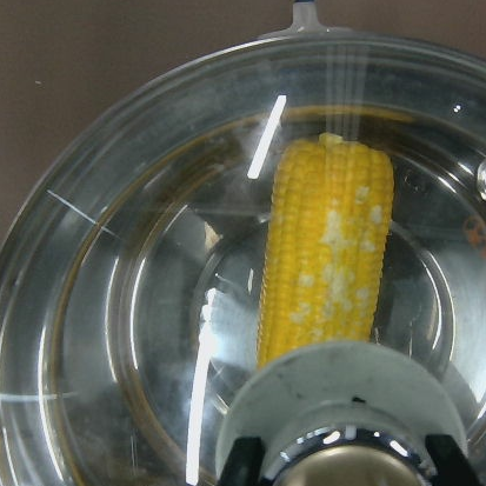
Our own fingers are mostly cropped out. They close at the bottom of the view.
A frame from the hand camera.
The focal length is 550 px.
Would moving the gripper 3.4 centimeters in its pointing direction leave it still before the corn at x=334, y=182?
yes

